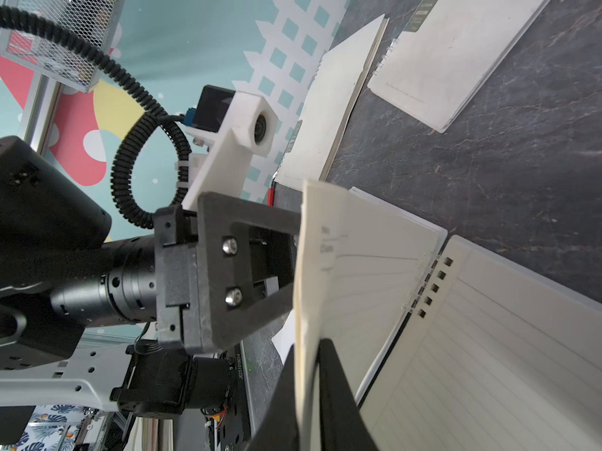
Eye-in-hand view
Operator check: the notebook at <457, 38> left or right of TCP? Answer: right
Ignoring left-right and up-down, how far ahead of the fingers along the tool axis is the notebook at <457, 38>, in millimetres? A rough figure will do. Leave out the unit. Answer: 222
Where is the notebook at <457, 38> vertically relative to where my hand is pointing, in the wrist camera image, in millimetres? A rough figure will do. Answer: up: 124
